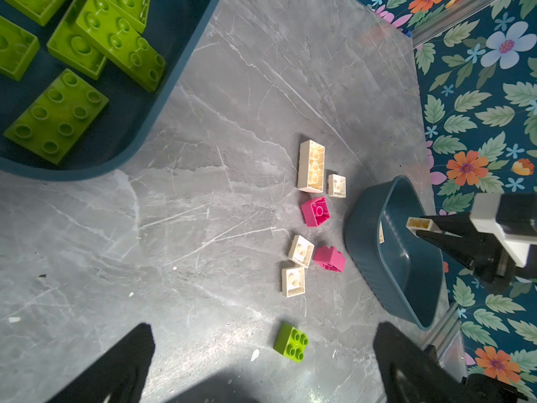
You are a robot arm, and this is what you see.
Q1. Does the small green brick located at column 291, row 342 span more than 1.6 centimetres in width? Format: JSON
A1. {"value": true}

Q2. Centring the green lego located at column 49, row 128 horizontally in the frame: does it need to travel right or left? Format: JSON
A2. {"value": "right"}

Q3. Moving the green lego located at column 49, row 128 toward the small green brick located at column 291, row 342: up or down, as seen in the picture? Format: JSON
A3. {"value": "down"}

Q4. Going by the photo, to move the small green brick located at column 291, row 342 to where the green lego located at column 49, row 128 is, would you go right or left? Format: JSON
A4. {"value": "left"}

Q5. For the small green brick located at column 291, row 342 to reach the green lego located at column 49, row 128, which depth direction relative to the camera is needed: farther or closer? Format: JSON
A5. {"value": "closer"}

